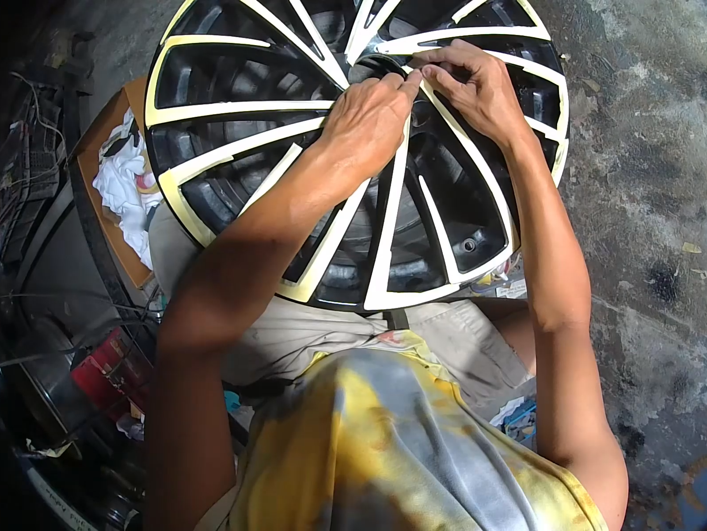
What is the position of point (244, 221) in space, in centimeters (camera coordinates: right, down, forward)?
(-9.0, -3.5, 21.0)

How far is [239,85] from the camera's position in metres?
0.404

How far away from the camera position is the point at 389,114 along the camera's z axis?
8.42 inches

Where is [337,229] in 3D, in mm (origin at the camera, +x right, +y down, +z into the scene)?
(-16, -36, 275)

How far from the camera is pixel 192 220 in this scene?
0.786 feet

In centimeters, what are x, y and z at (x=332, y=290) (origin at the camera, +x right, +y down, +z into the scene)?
(-2.4, 2.7, 30.3)

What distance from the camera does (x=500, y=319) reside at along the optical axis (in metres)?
0.415

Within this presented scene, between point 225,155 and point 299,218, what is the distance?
0.375 ft

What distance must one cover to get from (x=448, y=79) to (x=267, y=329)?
0.366 m

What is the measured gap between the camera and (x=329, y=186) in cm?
21.2

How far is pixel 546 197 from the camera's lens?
0.221m

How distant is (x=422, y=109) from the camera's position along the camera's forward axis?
31.5 centimetres

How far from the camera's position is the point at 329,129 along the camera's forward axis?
8.57 inches

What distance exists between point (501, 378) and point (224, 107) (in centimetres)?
54.0

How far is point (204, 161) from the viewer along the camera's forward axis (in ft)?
0.758

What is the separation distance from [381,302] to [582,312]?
9.31 inches

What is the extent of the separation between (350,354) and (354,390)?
0.273 ft

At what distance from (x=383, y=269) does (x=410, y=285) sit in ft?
0.147
